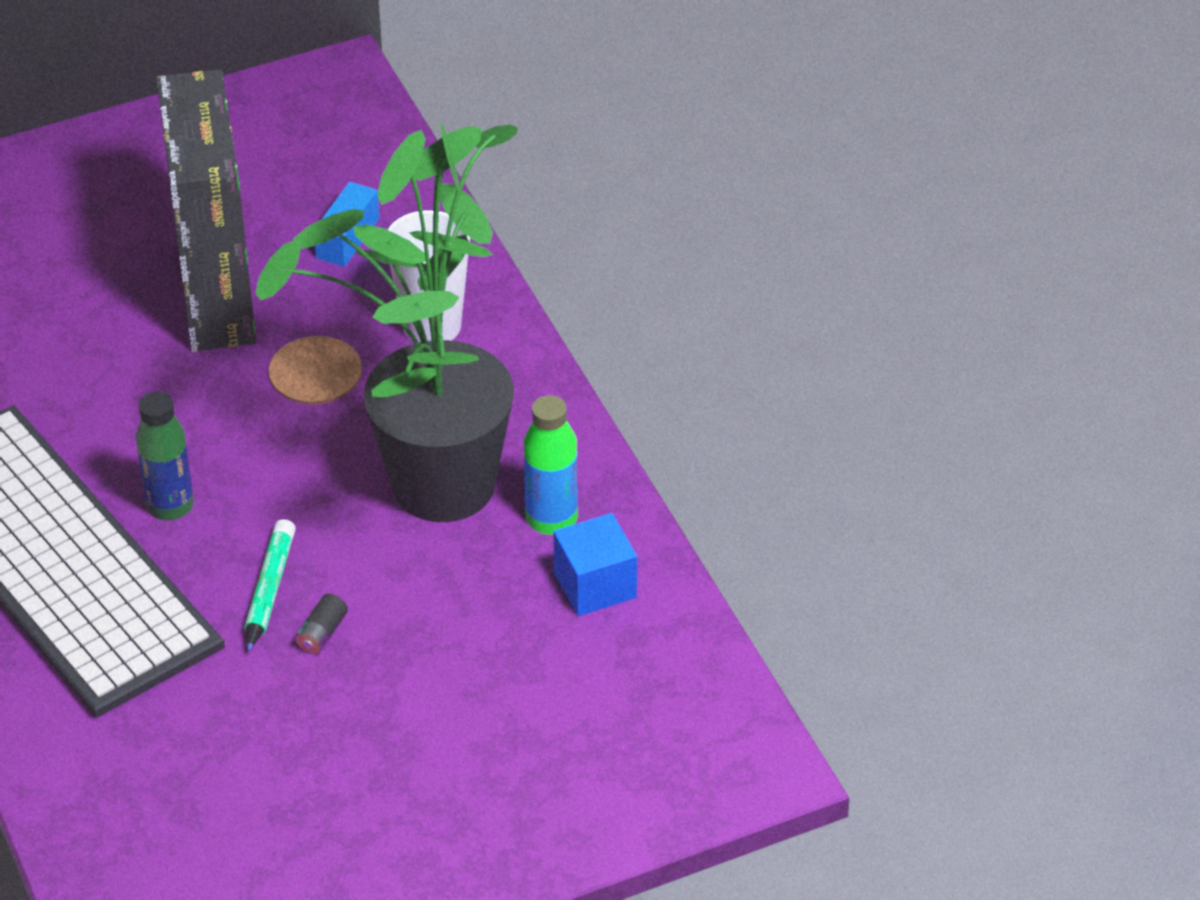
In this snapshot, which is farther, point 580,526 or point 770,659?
point 770,659

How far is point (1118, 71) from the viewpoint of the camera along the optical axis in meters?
4.43

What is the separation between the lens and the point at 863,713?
3.69 metres

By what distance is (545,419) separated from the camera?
2.92 metres

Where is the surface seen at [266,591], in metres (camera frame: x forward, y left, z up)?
(2.949, 0.291, -0.123)

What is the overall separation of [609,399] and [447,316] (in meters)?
0.88

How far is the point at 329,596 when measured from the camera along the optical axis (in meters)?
2.94

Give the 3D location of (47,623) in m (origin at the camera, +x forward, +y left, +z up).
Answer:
(2.926, 0.478, -0.150)

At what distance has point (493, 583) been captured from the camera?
2.98 m

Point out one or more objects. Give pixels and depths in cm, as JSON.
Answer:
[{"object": "bottle", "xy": [163, 459], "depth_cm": 297.5}]

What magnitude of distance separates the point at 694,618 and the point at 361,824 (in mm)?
358

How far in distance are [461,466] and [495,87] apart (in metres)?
1.54

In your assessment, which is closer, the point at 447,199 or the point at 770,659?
the point at 447,199

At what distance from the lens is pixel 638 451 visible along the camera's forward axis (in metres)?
3.96

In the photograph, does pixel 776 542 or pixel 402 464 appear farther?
pixel 776 542

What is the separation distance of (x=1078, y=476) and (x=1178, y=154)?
0.59 metres

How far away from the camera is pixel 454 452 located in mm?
2940

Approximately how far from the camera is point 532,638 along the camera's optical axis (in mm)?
2935
